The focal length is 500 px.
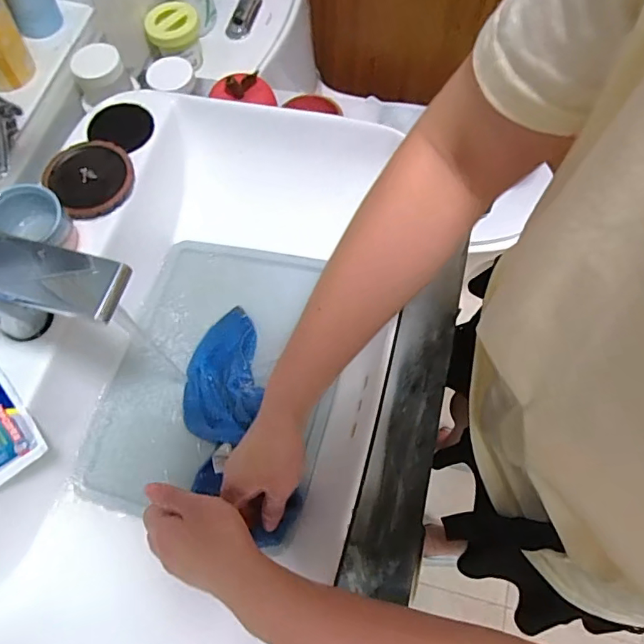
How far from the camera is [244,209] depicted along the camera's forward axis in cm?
63.2

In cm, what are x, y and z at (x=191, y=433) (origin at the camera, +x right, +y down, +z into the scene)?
(-13.5, 11.5, 50.7)

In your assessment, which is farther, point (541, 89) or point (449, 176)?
point (449, 176)

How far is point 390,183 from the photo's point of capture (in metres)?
0.33

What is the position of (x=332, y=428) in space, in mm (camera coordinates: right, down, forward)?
(10, 101, 466)

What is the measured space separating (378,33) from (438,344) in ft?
3.25

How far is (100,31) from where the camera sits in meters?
0.68

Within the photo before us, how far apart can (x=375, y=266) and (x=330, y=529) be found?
249 millimetres

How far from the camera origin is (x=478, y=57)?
0.26 meters

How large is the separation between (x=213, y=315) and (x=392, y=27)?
3.222ft

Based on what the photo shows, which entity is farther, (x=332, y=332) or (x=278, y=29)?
(x=278, y=29)

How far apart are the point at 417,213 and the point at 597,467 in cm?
18.1

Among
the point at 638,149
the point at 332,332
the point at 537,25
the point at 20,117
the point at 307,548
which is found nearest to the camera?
the point at 638,149

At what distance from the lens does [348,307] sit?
0.35 m

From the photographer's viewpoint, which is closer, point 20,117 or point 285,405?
point 285,405

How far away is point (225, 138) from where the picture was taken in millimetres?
577

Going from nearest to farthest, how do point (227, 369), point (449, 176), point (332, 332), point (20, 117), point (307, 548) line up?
point (449, 176) < point (332, 332) < point (307, 548) < point (227, 369) < point (20, 117)

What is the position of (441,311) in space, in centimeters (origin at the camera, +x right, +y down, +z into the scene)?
(12.5, -1.0, 52.4)

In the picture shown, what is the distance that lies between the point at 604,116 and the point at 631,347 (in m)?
0.11

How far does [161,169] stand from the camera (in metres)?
0.60

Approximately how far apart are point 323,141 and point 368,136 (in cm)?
5.1

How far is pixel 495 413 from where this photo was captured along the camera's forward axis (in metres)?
0.42

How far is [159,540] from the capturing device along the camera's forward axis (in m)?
0.38
